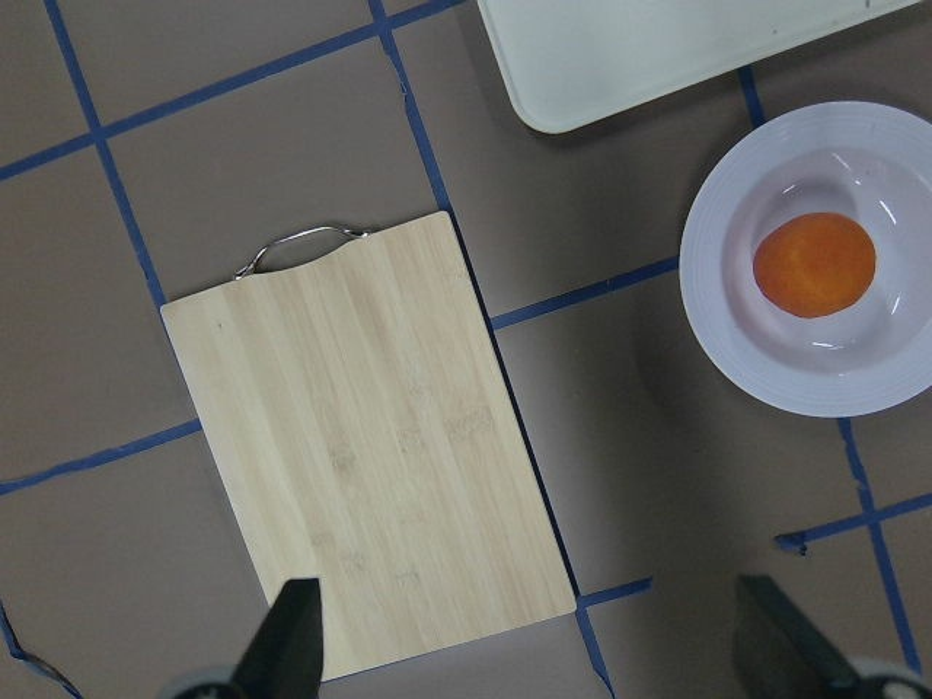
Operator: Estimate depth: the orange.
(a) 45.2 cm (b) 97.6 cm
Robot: a
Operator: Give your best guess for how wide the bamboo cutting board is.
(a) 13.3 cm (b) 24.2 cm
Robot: b
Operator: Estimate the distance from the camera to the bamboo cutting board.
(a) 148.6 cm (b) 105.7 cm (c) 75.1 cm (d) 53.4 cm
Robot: d
